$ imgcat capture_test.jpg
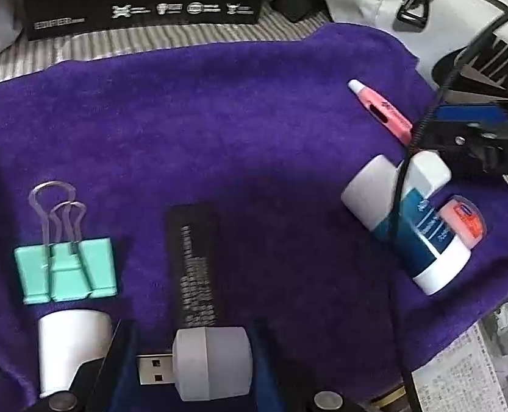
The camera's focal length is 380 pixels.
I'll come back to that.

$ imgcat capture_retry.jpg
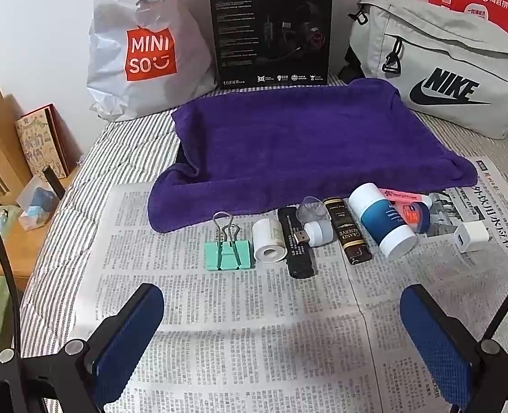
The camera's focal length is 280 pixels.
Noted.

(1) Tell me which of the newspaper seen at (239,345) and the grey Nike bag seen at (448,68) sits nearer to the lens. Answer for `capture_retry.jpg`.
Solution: newspaper
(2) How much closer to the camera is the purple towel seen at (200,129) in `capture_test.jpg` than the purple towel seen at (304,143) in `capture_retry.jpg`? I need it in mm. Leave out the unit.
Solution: 148
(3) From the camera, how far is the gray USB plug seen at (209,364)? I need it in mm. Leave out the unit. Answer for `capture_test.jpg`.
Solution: 97
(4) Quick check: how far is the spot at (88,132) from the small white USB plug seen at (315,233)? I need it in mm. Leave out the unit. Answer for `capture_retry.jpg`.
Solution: 708
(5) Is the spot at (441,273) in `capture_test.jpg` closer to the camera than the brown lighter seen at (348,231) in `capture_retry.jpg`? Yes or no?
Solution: Yes
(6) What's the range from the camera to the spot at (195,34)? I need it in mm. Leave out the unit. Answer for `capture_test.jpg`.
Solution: 295
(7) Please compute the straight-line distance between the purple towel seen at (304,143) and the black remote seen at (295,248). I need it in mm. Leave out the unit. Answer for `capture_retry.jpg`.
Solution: 170
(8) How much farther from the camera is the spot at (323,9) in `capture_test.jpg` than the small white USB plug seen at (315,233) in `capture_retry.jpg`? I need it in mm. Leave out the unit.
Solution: 119
